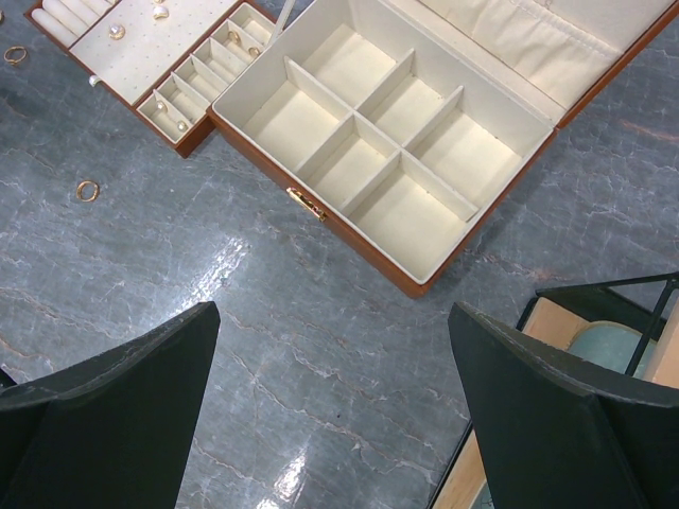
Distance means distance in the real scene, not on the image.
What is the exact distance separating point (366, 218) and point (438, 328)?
0.115 meters

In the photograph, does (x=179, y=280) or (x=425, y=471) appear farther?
(x=179, y=280)

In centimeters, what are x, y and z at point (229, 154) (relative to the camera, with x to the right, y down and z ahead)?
(-10.3, -9.6, 39.4)

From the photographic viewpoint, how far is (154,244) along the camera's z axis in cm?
38.2

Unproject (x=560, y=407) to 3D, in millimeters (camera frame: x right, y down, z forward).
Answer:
(42, 29, 77)

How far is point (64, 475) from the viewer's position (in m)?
0.067

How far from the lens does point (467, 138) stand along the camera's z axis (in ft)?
1.259

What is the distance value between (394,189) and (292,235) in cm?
10.2

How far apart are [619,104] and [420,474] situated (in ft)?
1.264

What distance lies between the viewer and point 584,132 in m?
0.387

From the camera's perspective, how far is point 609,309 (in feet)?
0.979

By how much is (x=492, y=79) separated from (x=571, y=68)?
0.056 metres

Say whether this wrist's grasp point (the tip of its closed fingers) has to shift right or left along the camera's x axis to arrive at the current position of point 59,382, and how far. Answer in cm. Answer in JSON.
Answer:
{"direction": "left", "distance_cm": 5.2}

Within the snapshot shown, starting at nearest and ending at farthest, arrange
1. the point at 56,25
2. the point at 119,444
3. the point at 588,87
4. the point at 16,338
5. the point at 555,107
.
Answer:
the point at 119,444, the point at 588,87, the point at 555,107, the point at 16,338, the point at 56,25

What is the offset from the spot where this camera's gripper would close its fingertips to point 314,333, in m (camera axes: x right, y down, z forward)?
(-0.018, 0.048, 0.215)

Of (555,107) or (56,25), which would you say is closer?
(555,107)

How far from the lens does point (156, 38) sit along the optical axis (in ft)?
1.287

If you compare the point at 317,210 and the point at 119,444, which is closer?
the point at 119,444

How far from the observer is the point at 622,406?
61mm

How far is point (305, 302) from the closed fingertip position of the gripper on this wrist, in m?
0.223

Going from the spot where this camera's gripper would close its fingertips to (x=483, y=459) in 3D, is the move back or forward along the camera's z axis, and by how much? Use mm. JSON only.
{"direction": "back", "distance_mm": 31}

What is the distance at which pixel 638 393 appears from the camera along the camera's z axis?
0.226ft

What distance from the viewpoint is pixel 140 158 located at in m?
0.396

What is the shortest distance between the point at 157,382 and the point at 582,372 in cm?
9.6

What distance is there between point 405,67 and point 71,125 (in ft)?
1.076

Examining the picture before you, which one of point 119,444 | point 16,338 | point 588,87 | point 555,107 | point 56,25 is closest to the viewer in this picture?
point 119,444

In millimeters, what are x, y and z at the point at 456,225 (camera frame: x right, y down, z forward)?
(106, -27, 371)
